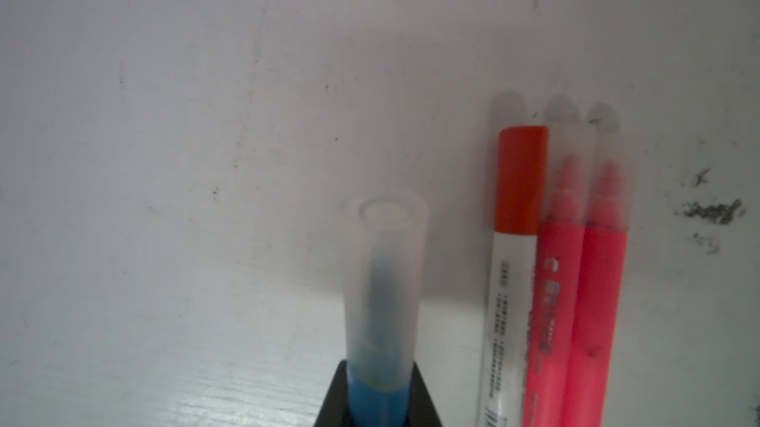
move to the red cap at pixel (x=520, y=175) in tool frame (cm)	right: 5.6, then up: 4.9, then forward: 4.1
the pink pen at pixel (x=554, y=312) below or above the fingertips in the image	above
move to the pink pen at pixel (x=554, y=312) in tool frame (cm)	right: 7.0, then up: 0.4, then forward: 2.1
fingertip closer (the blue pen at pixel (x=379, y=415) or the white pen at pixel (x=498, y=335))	blue pen
